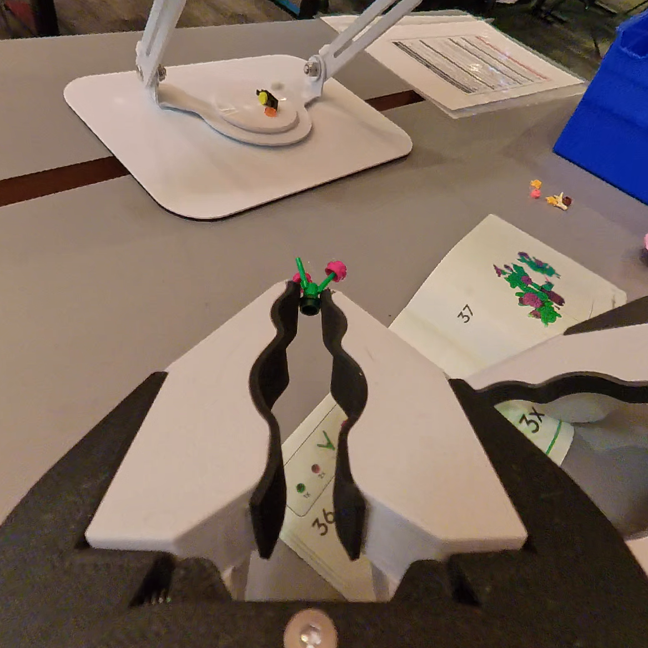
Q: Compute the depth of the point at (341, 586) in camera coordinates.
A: 160 millimetres from the camera.
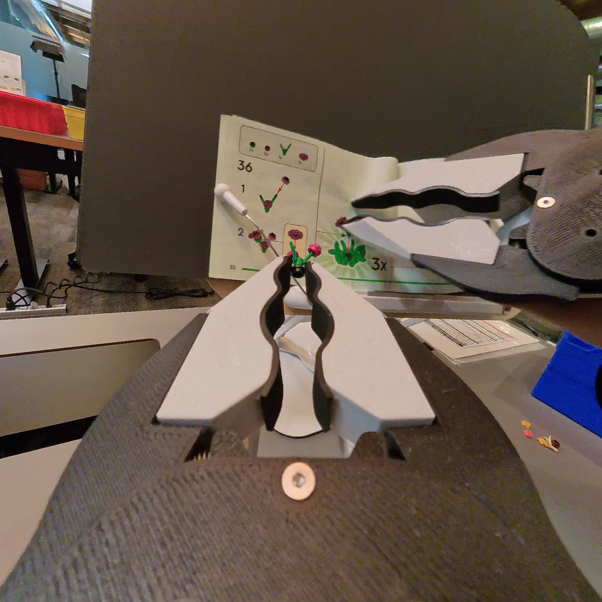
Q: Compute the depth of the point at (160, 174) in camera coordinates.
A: 159 millimetres from the camera.
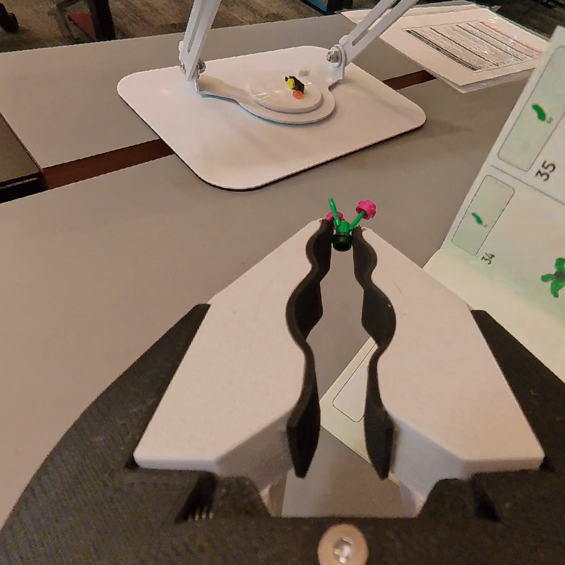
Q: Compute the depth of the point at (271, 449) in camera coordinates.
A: 69 millimetres from the camera.
